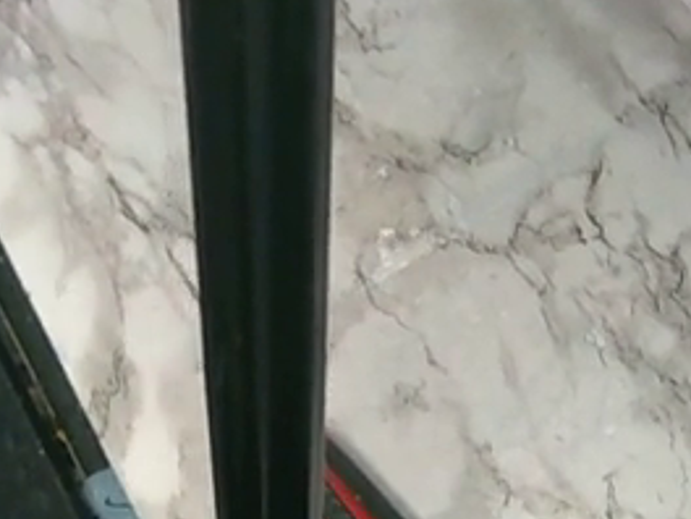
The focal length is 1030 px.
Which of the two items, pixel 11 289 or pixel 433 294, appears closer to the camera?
pixel 433 294

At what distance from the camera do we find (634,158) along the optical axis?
36.5 centimetres

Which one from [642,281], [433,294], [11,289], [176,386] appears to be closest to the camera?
[642,281]

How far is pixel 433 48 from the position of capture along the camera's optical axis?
39.3cm

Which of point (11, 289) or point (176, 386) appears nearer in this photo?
point (176, 386)

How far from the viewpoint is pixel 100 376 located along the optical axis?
1.490ft

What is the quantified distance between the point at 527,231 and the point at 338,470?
0.381ft

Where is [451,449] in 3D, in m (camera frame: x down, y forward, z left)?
(0.073, 0.393, -0.041)

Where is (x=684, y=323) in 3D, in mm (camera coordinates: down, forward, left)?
(23, 359, -118)

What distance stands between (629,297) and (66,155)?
247 mm

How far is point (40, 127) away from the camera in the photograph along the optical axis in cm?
46.4

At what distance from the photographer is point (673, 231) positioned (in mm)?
360

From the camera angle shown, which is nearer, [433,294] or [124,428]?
[433,294]

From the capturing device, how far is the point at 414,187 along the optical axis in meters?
0.397

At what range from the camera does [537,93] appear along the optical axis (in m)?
0.378

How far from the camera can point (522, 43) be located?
0.380 metres

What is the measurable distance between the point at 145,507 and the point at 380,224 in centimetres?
16.5

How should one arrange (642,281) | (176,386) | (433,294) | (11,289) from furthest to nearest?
(11,289)
(176,386)
(433,294)
(642,281)

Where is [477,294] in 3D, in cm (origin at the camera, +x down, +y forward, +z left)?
(1.4, 38.8, -4.9)

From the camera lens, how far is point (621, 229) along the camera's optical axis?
36.7 centimetres

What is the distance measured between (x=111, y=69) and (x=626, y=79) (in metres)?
0.213

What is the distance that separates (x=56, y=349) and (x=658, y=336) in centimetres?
26.2

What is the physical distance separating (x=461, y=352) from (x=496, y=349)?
0.013 meters
